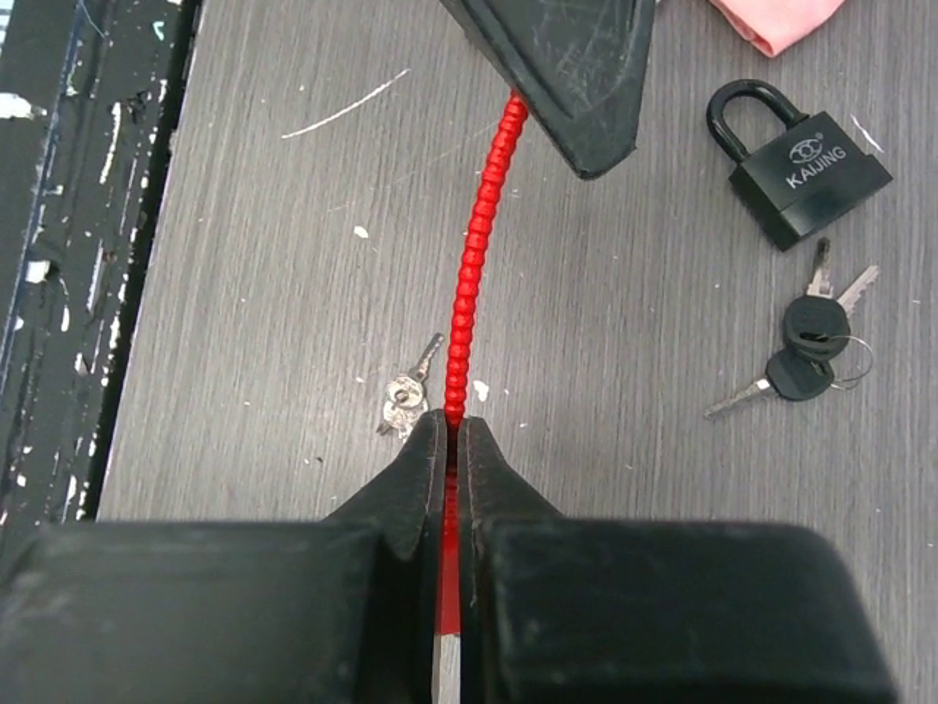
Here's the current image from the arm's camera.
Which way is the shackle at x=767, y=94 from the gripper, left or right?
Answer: right
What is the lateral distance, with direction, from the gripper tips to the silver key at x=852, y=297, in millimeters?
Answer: 197 mm to the right
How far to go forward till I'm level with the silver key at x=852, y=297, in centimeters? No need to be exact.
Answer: 12 cm
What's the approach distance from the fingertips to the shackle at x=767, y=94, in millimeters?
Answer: 209 mm
